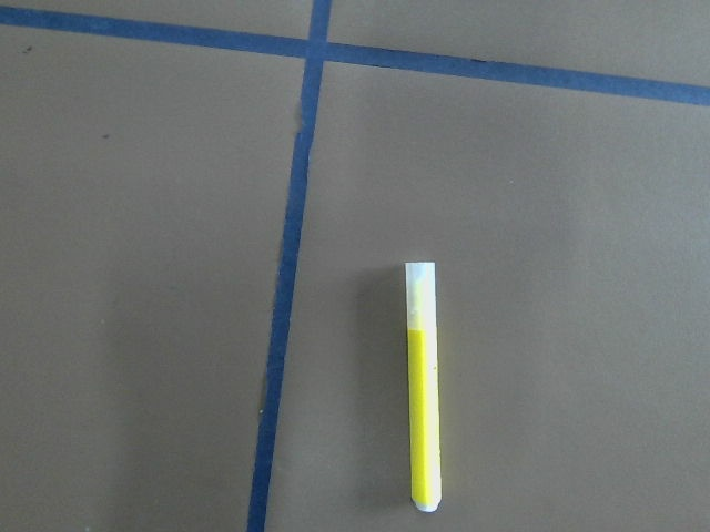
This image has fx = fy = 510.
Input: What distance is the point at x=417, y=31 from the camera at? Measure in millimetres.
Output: 284mm
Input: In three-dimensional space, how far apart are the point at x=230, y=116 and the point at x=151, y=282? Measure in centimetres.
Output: 10.2cm
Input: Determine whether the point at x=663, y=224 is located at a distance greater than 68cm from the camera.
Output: No
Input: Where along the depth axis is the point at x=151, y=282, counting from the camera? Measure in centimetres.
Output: 28.8cm
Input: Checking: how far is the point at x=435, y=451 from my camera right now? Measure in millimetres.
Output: 280mm
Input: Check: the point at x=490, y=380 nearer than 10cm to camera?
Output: No
